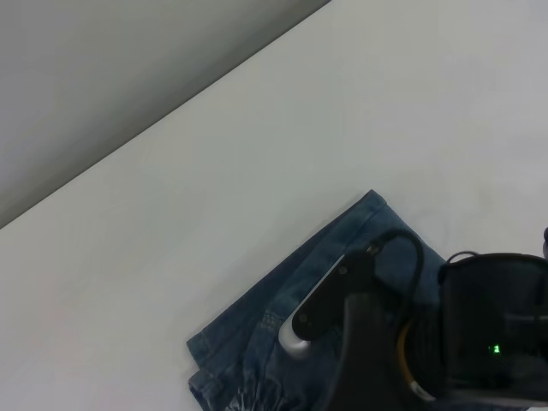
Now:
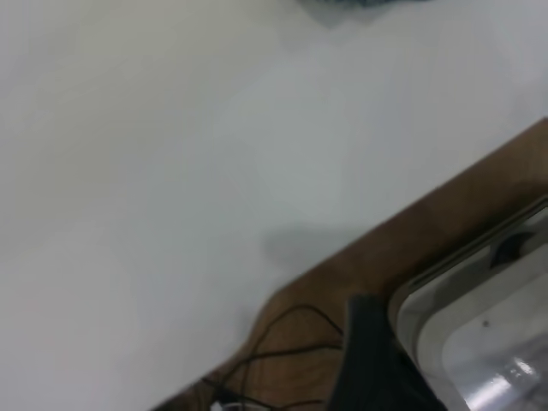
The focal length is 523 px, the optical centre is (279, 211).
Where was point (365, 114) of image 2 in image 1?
out of view
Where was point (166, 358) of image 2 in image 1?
out of view
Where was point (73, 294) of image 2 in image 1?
out of view
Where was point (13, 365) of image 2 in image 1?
out of view
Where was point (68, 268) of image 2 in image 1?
out of view
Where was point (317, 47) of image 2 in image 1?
out of view
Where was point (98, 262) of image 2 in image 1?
out of view
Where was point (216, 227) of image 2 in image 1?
out of view
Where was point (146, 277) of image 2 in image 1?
out of view
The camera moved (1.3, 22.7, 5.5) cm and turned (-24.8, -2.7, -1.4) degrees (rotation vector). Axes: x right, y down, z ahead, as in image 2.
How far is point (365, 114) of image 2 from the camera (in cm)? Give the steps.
Same point in image 1: out of view, so can't triangulate
Depth ≈ 43.0 cm
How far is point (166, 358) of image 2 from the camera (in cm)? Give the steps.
Same point in image 1: out of view, so can't triangulate
Depth ≈ 44.4 cm
